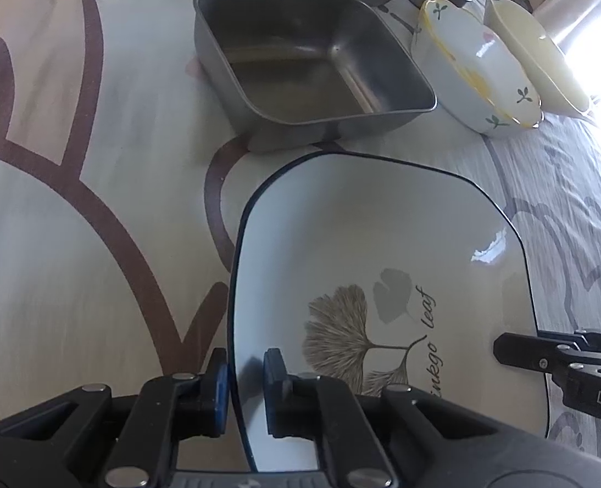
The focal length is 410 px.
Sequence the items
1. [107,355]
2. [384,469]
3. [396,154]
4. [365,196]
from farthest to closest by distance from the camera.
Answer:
[396,154] → [365,196] → [107,355] → [384,469]

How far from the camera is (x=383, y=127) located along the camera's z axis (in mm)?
245

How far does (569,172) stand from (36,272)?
20.51 inches

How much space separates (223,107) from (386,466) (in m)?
0.207

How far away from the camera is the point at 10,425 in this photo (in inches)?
2.42

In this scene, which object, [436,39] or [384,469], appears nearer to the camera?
[384,469]

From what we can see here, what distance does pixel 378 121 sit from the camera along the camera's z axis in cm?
23.0

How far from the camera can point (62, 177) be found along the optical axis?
171 mm

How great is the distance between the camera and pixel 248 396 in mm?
131

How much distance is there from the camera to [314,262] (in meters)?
0.198

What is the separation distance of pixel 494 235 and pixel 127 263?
20.2 centimetres

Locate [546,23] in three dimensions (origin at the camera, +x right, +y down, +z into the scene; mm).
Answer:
(1713, -1490, 2118)

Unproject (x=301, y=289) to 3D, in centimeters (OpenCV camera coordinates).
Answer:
(0.0, 2.1, 19.3)

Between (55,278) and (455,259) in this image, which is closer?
(55,278)

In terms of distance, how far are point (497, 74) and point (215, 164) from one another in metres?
0.330

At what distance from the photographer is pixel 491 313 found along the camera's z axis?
22.6 cm

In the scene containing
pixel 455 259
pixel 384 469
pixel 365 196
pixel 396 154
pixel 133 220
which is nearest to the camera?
pixel 384 469

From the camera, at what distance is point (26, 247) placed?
0.502 ft

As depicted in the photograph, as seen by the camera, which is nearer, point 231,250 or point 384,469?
point 384,469

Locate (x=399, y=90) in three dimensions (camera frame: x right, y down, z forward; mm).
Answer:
(68, -103, 258)

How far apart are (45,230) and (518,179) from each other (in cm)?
36.9

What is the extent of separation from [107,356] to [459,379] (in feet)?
0.611

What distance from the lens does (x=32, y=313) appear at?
0.477ft
